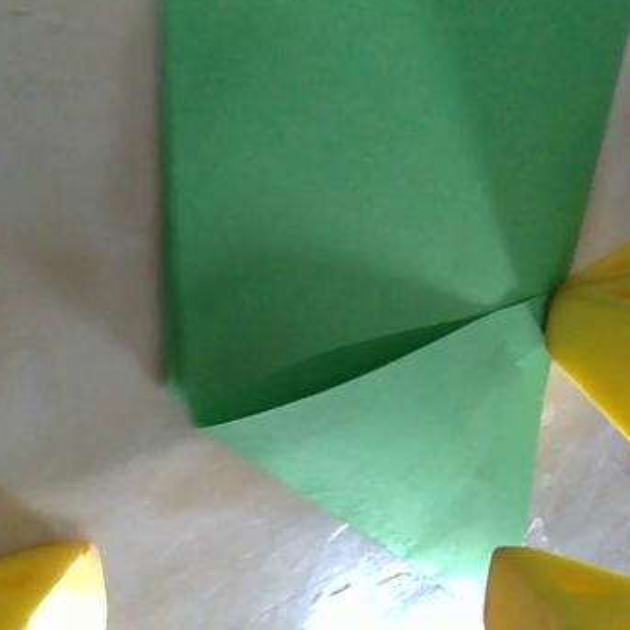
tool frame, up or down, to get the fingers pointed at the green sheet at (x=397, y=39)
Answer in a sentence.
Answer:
For pointing at the green sheet at (x=397, y=39), the required vertical shift in gripper coordinates is up.
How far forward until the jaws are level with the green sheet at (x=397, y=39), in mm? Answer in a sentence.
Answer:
The forward distance from the fingertips along the gripper's pointing direction to the green sheet at (x=397, y=39) is 35 millimeters.
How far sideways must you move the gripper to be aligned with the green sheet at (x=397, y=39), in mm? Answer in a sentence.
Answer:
The left-right offset of the green sheet at (x=397, y=39) with respect to the end effector is 14 millimeters to the right.
